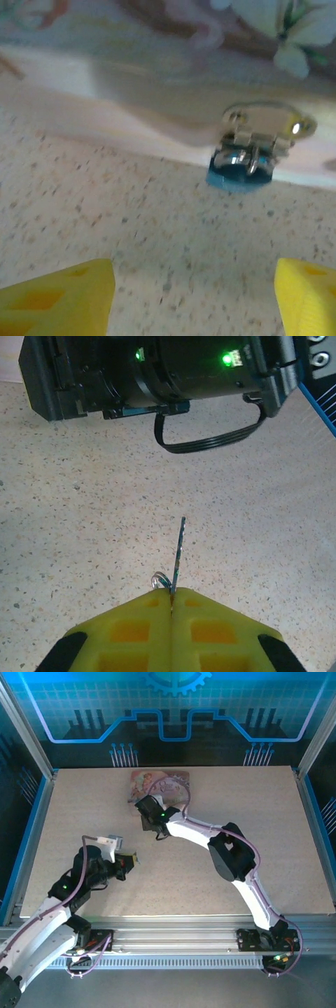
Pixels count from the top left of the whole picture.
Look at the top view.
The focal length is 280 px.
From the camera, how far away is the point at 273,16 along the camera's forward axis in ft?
0.211

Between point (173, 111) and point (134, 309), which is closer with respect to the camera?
point (173, 111)

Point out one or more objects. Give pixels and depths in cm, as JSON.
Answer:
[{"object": "pink printed tin", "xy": [140, 42], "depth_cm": 6.6}]

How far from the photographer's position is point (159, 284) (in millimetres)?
133

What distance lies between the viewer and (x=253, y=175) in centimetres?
9.6

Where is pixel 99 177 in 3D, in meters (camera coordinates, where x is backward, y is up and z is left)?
(-0.150, -0.005, 0.036)

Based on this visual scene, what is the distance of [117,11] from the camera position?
68mm

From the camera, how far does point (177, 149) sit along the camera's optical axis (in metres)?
0.123

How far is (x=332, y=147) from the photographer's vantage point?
7.7cm

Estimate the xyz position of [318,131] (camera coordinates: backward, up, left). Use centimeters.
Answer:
(-6.8, 1.0, -3.9)

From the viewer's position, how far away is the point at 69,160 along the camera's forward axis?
0.155m

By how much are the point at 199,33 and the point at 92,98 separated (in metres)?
0.039

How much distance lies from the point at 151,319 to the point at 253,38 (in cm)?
12.6

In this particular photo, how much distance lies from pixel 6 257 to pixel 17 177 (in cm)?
4.1

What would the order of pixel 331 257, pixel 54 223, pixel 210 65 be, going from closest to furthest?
pixel 210 65
pixel 331 257
pixel 54 223

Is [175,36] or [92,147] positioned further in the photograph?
[92,147]

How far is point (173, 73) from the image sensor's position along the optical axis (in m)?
0.064

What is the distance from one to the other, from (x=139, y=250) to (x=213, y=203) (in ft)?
0.146
